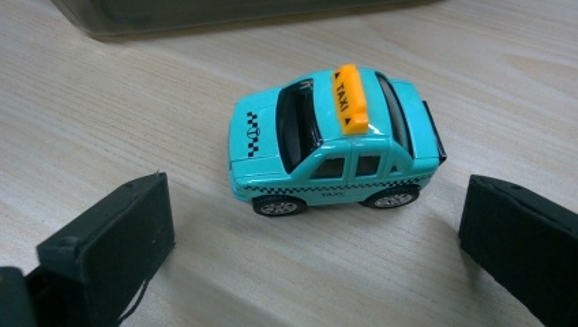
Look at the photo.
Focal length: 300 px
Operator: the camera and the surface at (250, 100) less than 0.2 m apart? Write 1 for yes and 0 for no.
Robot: 1
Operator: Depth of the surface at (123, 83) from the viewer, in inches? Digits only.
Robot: 5.1
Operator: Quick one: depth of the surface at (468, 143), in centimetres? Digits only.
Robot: 11.3
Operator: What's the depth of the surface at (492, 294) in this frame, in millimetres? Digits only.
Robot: 89
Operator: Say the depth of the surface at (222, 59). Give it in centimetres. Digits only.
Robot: 13.4
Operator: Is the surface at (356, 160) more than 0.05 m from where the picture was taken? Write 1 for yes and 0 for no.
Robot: 1
